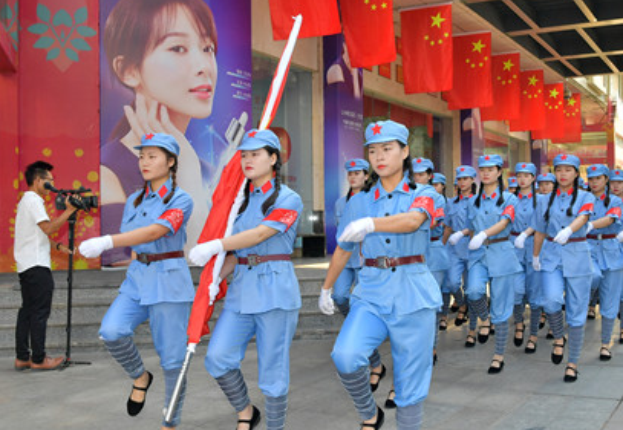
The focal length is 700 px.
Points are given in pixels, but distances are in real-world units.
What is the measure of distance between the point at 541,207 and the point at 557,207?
0.22 meters

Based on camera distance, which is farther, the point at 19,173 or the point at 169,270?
the point at 19,173

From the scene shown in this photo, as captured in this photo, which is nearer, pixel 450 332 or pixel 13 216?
pixel 450 332

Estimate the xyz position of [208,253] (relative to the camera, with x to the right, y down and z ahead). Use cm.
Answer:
(-59, 22, 410)

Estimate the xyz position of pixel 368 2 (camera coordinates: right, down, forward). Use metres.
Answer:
(1.18, -4.42, 14.63)

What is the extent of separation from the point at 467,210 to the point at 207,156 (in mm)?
5324

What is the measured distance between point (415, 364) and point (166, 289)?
1.88 m

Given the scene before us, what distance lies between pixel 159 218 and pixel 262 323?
1.08m

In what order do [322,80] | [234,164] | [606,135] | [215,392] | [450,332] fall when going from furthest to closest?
1. [606,135]
2. [322,80]
3. [450,332]
4. [215,392]
5. [234,164]

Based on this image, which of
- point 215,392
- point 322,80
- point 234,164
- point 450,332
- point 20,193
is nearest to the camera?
point 234,164

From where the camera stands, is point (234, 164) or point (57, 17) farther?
point (57, 17)

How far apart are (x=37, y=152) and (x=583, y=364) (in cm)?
915

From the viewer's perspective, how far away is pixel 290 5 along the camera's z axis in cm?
1244

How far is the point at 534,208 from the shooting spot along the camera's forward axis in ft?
24.5

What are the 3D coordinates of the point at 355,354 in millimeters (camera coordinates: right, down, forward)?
(239, 749, 3760)

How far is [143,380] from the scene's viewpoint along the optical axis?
5424 mm

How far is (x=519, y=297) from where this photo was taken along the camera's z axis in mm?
8626

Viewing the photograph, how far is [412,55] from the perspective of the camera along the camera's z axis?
17.0 metres

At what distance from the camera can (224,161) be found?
41.9 ft

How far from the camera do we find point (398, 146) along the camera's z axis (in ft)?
13.1

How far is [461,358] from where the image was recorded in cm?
775

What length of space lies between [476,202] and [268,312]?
508 centimetres

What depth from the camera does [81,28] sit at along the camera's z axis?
1212 cm
